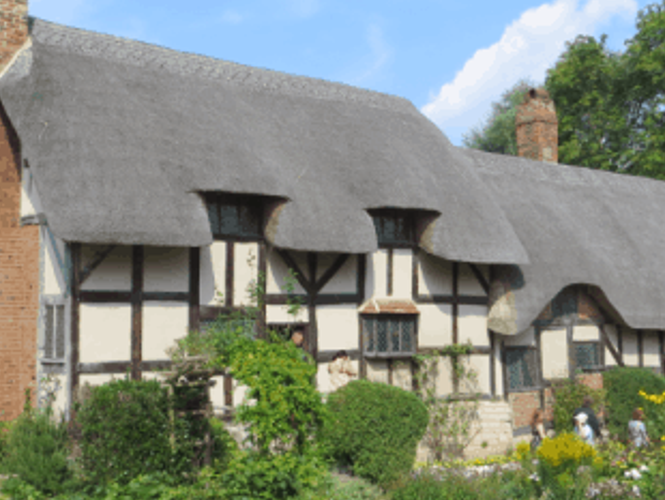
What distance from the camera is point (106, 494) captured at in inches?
278

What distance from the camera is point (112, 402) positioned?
10.6m

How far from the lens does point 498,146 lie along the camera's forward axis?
48.8 m

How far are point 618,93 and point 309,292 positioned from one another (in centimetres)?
2444

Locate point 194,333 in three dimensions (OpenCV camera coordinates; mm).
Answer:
(-2037, 1238, 12062)

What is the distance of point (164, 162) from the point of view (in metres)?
12.3

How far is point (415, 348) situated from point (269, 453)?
5.74 meters

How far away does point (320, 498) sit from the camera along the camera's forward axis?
26.0ft

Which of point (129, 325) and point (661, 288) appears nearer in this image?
point (129, 325)

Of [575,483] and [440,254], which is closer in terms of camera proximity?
[575,483]

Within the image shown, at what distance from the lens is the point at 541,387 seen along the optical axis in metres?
17.1

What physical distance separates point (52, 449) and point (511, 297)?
29.4ft

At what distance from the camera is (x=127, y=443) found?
10244 mm

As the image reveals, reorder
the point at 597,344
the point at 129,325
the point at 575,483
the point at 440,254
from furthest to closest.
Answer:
the point at 597,344 → the point at 440,254 → the point at 129,325 → the point at 575,483

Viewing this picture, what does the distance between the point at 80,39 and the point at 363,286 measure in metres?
6.58

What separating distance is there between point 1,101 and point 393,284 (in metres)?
7.43

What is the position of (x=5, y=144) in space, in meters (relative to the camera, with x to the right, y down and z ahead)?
(-5.54, -1.78, 13.95)

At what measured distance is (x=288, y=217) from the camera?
42.8ft

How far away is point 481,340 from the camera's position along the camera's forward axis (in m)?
16.1

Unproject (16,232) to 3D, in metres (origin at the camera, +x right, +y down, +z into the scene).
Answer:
(-5.28, -0.28, 13.72)

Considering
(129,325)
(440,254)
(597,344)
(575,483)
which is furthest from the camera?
(597,344)

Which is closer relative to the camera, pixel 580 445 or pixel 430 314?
pixel 580 445

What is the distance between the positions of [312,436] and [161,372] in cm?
266
